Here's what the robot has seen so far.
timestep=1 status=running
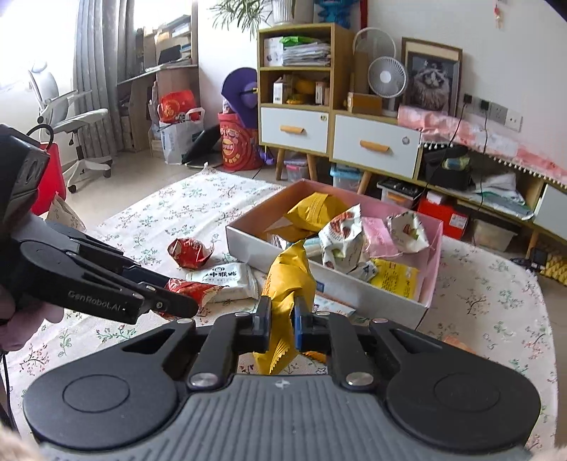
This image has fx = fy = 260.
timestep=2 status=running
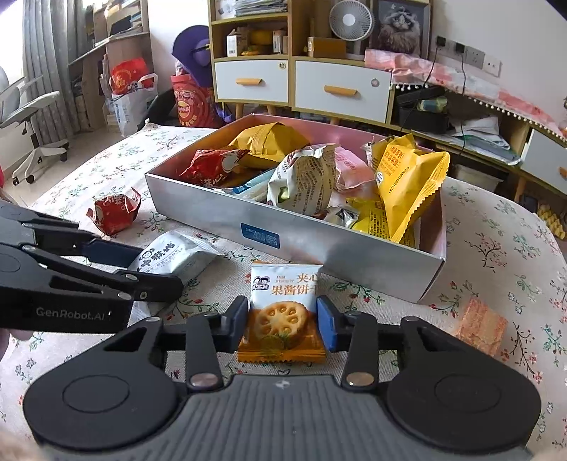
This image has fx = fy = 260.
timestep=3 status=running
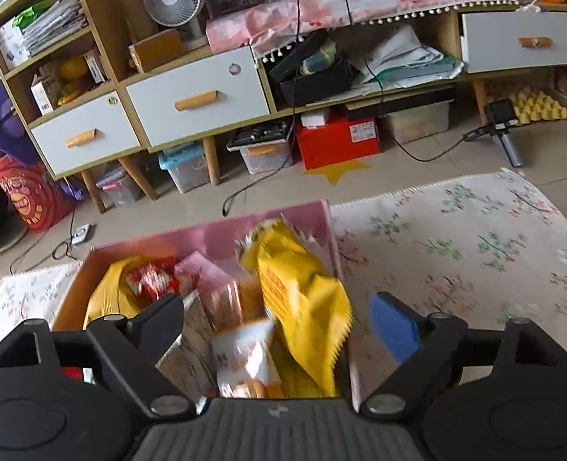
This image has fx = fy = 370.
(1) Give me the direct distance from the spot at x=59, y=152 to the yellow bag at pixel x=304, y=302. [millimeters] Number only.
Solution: 1135
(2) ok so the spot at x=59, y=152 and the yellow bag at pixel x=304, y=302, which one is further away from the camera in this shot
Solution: spot at x=59, y=152
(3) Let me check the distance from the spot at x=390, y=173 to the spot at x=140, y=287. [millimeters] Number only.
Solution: 813
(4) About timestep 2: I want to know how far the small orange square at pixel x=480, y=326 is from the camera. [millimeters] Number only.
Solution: 127
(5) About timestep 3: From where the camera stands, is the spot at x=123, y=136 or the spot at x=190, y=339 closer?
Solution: spot at x=190, y=339
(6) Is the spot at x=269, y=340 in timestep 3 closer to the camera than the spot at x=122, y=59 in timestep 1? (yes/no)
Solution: yes
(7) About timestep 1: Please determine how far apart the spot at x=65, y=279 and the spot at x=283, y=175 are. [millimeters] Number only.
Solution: 1360
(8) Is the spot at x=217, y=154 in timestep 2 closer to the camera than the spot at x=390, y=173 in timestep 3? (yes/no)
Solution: yes
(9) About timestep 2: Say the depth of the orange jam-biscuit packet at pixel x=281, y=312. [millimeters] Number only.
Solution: 134
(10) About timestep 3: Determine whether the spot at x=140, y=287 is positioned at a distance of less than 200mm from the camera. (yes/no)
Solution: no
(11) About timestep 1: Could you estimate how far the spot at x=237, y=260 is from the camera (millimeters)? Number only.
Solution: 354
